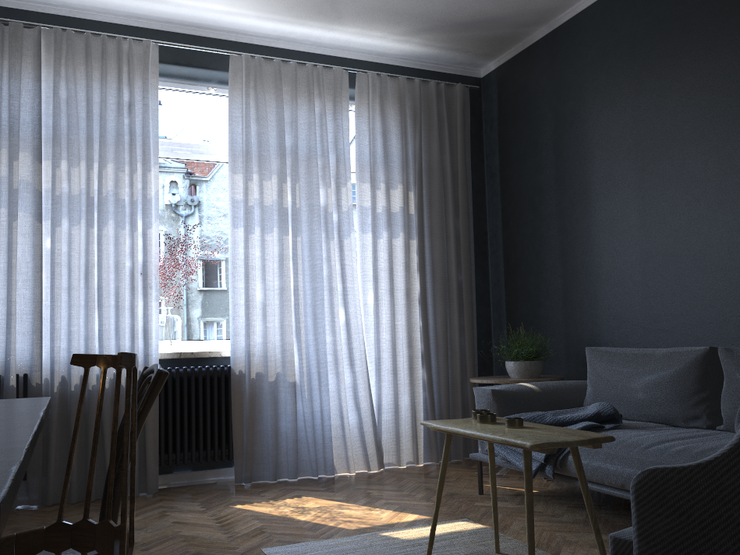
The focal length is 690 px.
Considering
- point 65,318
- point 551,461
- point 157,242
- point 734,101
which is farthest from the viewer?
point 157,242

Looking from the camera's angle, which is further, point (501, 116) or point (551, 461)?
point (501, 116)

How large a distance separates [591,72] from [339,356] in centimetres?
243

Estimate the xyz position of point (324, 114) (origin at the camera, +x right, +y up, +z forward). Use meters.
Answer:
(-0.31, 1.11, 4.74)

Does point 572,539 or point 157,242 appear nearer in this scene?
point 572,539

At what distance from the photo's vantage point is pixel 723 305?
3453mm

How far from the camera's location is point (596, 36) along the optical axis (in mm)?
4329

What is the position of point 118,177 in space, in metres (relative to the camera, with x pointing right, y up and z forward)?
(-1.51, 0.60, 4.18)

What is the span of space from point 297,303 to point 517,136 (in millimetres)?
2050

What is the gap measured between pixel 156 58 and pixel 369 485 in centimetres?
295

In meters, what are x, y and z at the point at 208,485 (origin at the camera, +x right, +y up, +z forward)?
(-1.01, -1.30, 4.31)

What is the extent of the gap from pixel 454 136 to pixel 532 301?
1.36 m

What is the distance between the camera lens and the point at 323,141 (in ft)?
15.5

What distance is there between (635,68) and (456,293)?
1.88 meters

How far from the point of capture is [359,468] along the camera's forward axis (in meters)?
4.61

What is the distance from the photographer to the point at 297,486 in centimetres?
418

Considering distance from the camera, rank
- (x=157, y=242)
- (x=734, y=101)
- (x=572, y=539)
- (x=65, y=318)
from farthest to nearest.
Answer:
(x=157, y=242) > (x=65, y=318) > (x=734, y=101) > (x=572, y=539)

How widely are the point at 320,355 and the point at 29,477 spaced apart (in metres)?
1.82

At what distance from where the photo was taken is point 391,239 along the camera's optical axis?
486 cm

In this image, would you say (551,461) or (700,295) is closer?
(551,461)

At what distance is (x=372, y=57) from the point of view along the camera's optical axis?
16.9 feet

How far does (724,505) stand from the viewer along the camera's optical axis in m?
1.37

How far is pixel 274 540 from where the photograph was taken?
303 cm
